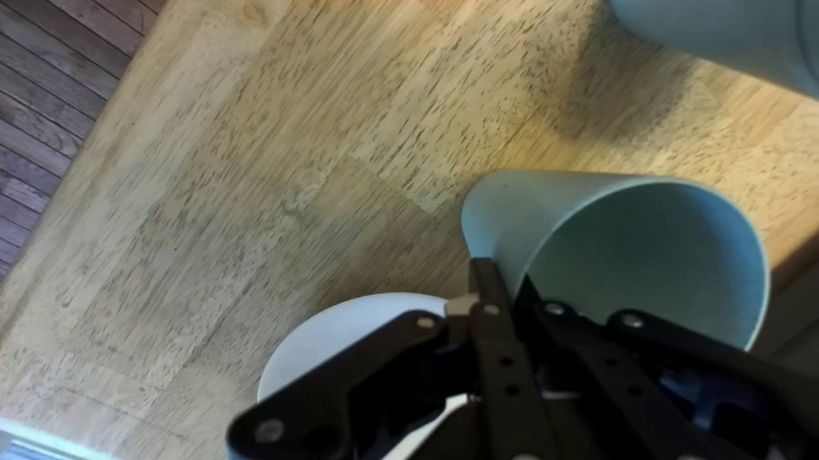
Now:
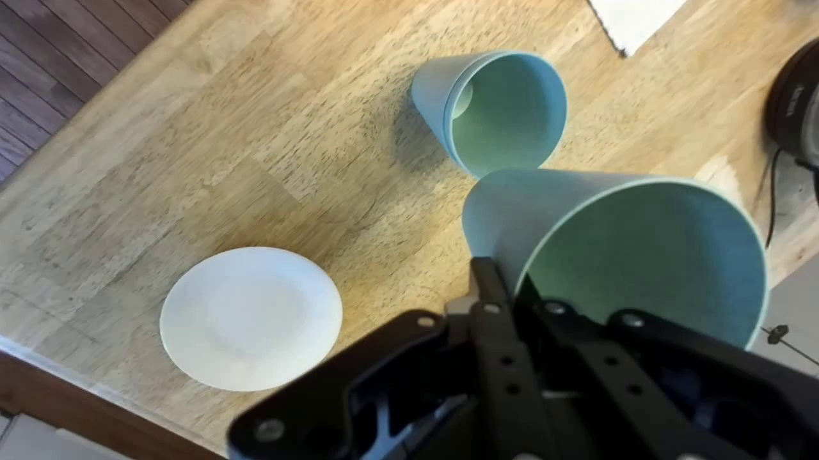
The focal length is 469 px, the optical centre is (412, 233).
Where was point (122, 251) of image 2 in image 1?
[193, 320]
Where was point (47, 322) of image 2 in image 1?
[120, 420]
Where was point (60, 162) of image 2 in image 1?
[83, 207]
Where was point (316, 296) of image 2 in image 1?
hidden
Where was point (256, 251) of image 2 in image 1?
[377, 300]
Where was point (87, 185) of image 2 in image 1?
[127, 235]
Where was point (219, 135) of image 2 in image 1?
[297, 128]
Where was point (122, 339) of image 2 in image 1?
[217, 433]
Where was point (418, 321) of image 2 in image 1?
on the gripper
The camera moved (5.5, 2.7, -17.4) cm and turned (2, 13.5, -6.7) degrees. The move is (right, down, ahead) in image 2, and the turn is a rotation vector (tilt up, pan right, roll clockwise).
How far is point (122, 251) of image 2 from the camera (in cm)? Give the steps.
Match in image 1: (193, 320)
Lens distortion: small
Corrected for the turn = (193, 320) rotated by (-2, -13.5, 6.7) degrees = (25, 315)
Disparity in x = 25 - 122 = -97 px
Pixels from centre = 25 - 412 = -387 px
Depth = (focal length * move right - pixels from centre * move ahead) / disparity = (469 * 5.5 - (-387) * (-17.4)) / (-97) = (2579.5 - 6733.8) / (-97) = -4154.3 / (-97) = 42.8 cm
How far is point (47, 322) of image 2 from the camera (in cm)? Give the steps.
Match in image 1: (120, 420)
Lens distortion: small
Corrected for the turn = (120, 420) rotated by (-2, -13.5, 6.7) degrees = (-99, 431)
Disparity in x = -99 - 47 = -146 px
Pixels from centre = -99 - 412 = -511 px
Depth = (focal length * move right - pixels from centre * move ahead) / disparity = (469 * 5.5 - (-511) * (-17.4)) / (-146) = (2579.5 - 8891.4) / (-146) = -6311.9 / (-146) = 43.2 cm
